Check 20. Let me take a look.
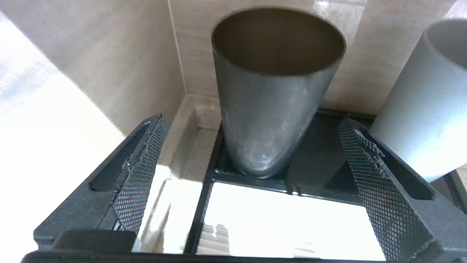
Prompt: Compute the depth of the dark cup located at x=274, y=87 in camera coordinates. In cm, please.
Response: around 11.5 centimetres

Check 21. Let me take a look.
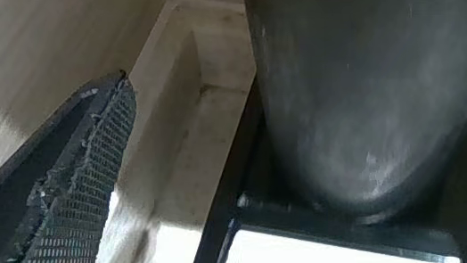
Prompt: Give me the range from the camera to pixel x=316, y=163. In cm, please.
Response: around 15.1 centimetres

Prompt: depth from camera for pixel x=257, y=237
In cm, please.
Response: around 17.4 centimetres

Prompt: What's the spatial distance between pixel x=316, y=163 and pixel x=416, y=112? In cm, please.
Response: around 3.6 centimetres

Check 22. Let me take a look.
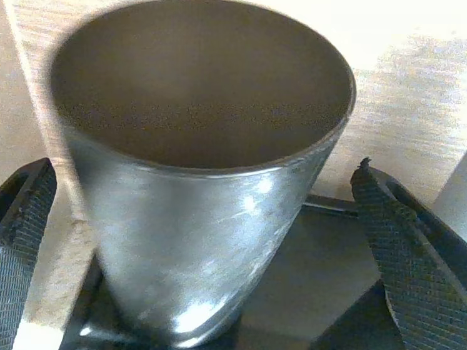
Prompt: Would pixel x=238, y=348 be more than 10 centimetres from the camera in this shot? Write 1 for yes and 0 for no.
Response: 1

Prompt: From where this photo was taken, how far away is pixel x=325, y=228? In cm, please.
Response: around 22.5 centimetres

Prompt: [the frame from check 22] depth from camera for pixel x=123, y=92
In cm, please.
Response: around 12.3 centimetres

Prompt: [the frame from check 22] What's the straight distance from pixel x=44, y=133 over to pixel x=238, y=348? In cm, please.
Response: around 16.5 centimetres

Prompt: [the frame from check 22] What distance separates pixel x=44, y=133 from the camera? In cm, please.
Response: around 23.2 centimetres

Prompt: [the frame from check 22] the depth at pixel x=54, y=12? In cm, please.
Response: around 18.2 centimetres

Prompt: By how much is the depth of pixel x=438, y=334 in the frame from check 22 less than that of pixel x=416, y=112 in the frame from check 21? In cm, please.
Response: 3.9 centimetres

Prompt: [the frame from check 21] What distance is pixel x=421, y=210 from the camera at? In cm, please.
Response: around 17.6 centimetres

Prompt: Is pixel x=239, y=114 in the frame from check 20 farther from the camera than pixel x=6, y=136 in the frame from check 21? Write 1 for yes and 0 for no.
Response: 0

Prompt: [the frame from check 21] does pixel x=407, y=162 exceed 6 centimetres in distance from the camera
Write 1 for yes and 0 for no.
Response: 1

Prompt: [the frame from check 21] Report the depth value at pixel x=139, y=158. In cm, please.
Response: around 23.7 centimetres

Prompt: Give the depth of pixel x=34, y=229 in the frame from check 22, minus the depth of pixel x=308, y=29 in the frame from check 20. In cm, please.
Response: -6.1 centimetres

